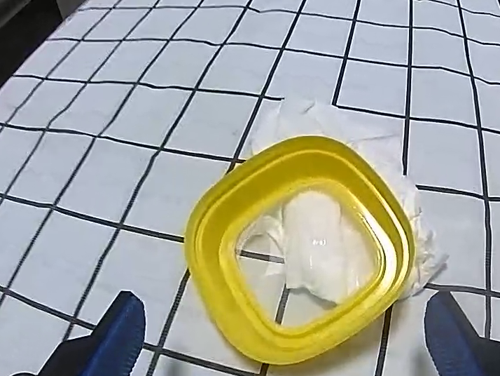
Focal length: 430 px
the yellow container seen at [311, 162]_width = 8 centimeters
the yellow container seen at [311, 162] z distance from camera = 16 centimeters
